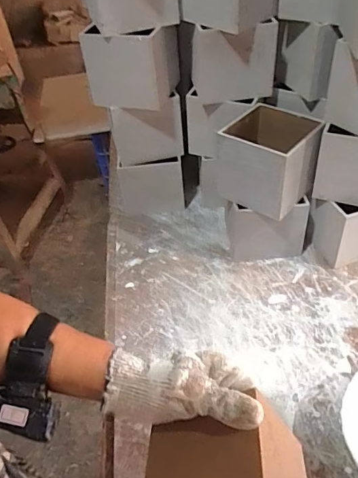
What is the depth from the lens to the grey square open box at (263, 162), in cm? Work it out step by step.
Edge pixels: (281, 109), (250, 210)
Actual span across the line of sight: about 15.5 cm
Span in the image = sqrt((281 - 250)^2 + (210 - 109)^2) = 106 px
Focal length: about 430 px
Distance from the camera = focal length * actual span / span in the image = 430 * 15.5 / 106 = 62.9 cm
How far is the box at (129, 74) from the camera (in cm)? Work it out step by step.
Edge pixels: (84, 67), (179, 67)
Actual span across the line of sight: about 14.6 cm
Span in the image = 179 - 84 = 95 px
Distance from the camera = focal length * actual span / span in the image = 430 * 14.6 / 95 = 66.1 cm
